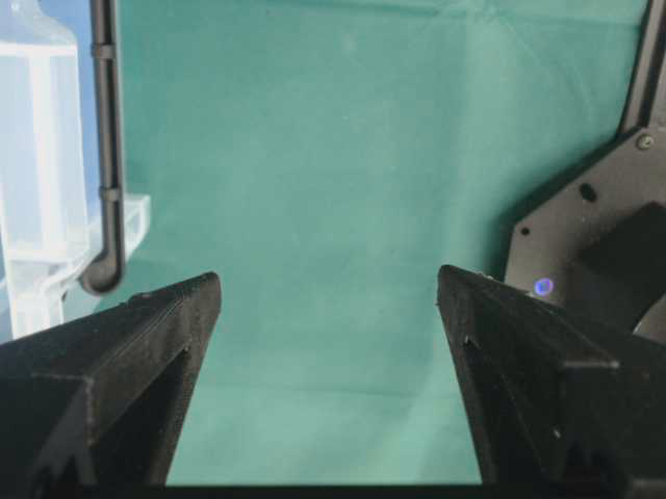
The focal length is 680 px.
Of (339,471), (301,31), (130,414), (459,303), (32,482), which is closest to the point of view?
(32,482)

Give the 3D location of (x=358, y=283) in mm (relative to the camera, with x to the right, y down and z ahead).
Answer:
(19, 15, 420)

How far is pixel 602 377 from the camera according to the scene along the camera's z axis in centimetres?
9.0

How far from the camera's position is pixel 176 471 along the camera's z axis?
471 mm

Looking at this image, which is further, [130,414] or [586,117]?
[586,117]

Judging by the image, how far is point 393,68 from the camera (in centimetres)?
37.3

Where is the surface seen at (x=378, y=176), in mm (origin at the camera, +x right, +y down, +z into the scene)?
(29, -49, 396)

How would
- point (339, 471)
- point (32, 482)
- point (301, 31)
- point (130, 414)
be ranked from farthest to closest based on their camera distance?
point (339, 471), point (301, 31), point (130, 414), point (32, 482)

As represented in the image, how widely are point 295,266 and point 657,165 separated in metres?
0.210

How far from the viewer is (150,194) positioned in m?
0.397

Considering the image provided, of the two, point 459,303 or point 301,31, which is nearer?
point 459,303

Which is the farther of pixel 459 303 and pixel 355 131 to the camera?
pixel 355 131

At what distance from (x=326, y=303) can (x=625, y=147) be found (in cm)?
19.4

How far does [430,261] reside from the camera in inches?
16.35

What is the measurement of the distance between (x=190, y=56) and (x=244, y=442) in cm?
25.5

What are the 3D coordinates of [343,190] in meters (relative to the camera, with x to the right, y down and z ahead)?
(0.009, -0.041, 0.399)

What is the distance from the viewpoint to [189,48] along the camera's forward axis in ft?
1.207

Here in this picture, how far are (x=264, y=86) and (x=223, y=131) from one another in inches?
1.38

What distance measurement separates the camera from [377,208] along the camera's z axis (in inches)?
15.86

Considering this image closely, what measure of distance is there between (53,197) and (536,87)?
266 millimetres

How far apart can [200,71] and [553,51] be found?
19.4 centimetres

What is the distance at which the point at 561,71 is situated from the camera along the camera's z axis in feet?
1.228

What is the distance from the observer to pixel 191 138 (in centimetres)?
38.6
